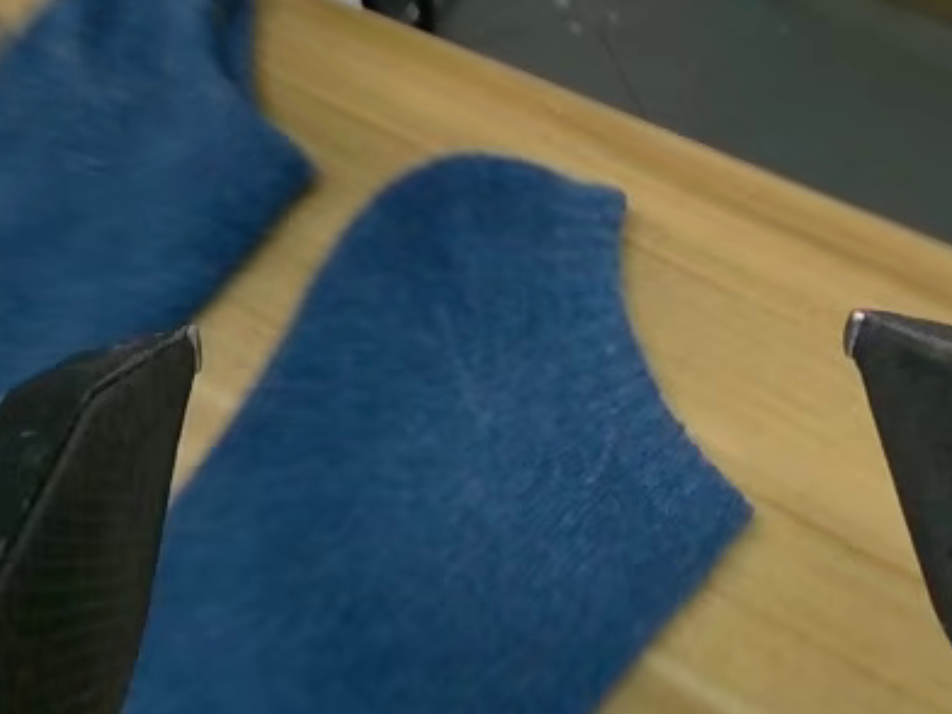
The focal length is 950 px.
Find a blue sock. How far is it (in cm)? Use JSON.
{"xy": [452, 513], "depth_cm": 16.6}
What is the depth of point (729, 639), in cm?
14.8
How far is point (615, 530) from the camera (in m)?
0.160
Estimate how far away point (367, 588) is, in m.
0.162
